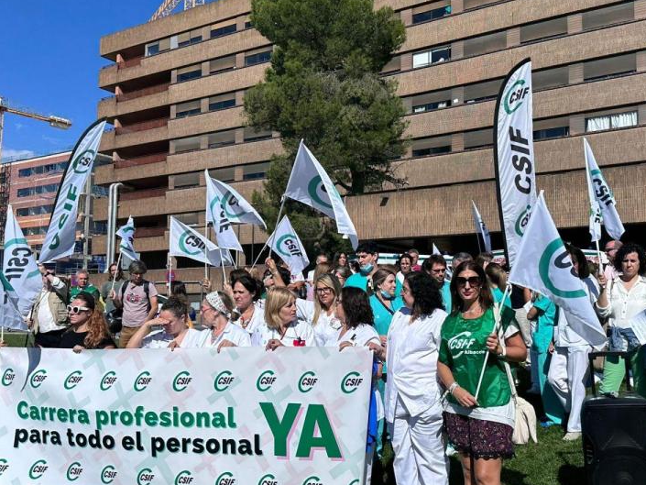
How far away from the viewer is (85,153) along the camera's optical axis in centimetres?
971

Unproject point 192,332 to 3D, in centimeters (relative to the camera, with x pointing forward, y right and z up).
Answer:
(554, -106, -74)

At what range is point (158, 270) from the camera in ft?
172

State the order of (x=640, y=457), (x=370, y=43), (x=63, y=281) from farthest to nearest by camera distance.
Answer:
(x=370, y=43) > (x=63, y=281) > (x=640, y=457)

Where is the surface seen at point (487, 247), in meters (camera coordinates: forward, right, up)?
(11.36, 2.87, -0.08)

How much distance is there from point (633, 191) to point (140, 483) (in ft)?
88.5

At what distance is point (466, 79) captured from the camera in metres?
35.9

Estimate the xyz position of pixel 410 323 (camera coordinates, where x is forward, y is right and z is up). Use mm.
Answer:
(4735, 634, -581)

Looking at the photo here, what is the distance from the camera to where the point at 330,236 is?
29046 mm

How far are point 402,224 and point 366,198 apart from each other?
2474mm

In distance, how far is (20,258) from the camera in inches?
288

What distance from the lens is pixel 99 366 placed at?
5471 millimetres

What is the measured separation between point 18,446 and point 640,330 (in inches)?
200

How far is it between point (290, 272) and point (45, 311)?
151 inches

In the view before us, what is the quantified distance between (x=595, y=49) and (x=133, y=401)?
32.2 m

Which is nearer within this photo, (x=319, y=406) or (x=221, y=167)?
(x=319, y=406)

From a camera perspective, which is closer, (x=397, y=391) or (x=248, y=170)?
(x=397, y=391)

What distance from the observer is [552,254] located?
4425 millimetres

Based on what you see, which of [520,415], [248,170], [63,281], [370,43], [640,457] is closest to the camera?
[640,457]

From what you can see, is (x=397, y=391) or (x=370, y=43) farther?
(x=370, y=43)

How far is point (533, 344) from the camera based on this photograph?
7.87 m

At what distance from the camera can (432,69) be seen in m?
37.2

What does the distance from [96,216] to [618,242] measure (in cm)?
5473
